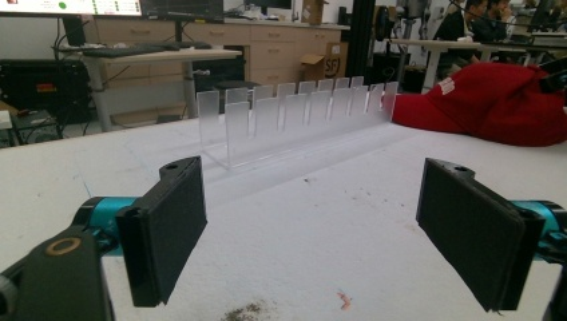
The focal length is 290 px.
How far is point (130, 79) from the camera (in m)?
2.190
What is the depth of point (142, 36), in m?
2.221
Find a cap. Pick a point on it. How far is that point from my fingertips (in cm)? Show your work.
Where the fingertips would meet: pixel (308, 179), depth ≈ 11.4 cm
Cap: pixel (495, 100), depth ≈ 40.7 cm
Ahead = object depth - fingertip depth = 40.7 - 11.4 = 29.3 cm
Right of the fingertips ≈ 29.0 cm
Down from the fingertips ≈ -9.2 cm
Straight-line distance = sqrt(ahead^2 + right^2 + down^2) = sqrt(29.3^2 + 29.0^2 + (-9.2)^2) = 42.2 cm
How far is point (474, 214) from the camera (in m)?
0.077
